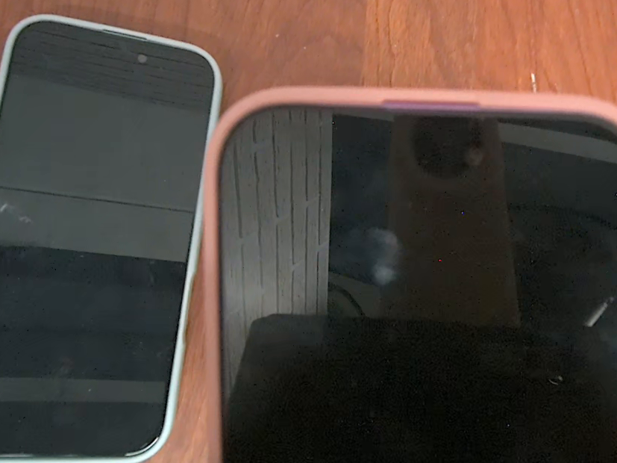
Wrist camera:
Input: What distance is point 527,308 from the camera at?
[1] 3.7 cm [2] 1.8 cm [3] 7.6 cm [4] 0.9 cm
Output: 3
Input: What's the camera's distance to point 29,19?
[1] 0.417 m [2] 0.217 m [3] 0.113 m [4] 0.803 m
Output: 2
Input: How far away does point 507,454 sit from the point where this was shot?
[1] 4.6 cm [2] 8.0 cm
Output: 2
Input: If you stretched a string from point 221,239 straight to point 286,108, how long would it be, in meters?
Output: 0.023 m
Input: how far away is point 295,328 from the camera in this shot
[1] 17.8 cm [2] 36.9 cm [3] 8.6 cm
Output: 3
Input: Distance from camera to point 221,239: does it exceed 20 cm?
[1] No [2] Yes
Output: 1
